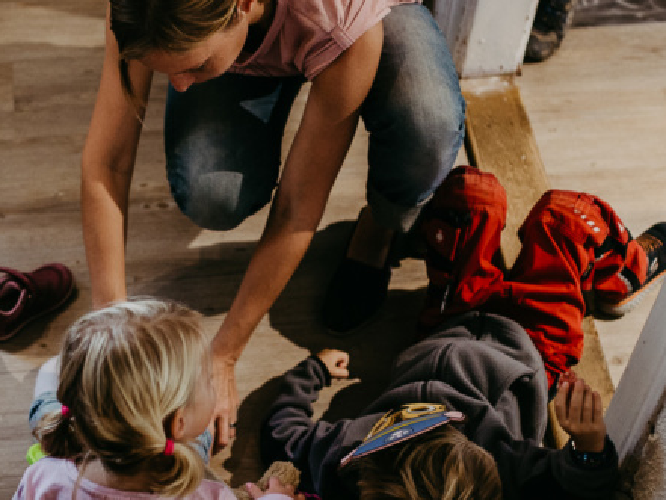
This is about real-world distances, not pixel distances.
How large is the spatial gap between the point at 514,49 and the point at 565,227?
1.94 ft

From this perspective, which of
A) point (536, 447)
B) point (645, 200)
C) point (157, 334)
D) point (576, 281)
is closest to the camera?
point (157, 334)

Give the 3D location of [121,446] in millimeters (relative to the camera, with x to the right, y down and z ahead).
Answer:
(-254, 235, 1158)

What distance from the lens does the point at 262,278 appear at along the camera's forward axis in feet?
5.22

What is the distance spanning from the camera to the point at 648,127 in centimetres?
227

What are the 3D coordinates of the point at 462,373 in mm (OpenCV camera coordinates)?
(207, 200, 1584)

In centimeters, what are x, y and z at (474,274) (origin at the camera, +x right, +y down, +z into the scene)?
(25, 4, 176)

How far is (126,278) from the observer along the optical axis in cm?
188

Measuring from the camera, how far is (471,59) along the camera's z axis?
226 centimetres

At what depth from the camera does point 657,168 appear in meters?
2.19

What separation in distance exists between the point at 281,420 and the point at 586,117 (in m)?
1.10

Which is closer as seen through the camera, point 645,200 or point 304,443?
point 304,443

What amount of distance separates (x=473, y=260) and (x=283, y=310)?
38 centimetres

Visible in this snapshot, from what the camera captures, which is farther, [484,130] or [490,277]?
[484,130]

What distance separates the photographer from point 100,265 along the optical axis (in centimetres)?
158

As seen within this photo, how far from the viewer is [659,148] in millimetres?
2230

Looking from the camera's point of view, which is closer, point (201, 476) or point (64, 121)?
point (201, 476)

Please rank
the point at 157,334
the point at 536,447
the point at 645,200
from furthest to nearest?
1. the point at 645,200
2. the point at 536,447
3. the point at 157,334

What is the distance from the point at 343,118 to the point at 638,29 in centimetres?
125

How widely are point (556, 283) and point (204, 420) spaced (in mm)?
773

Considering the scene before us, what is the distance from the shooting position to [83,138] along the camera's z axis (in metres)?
2.13

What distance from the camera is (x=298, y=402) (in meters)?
1.67

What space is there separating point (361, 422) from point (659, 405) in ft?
1.50
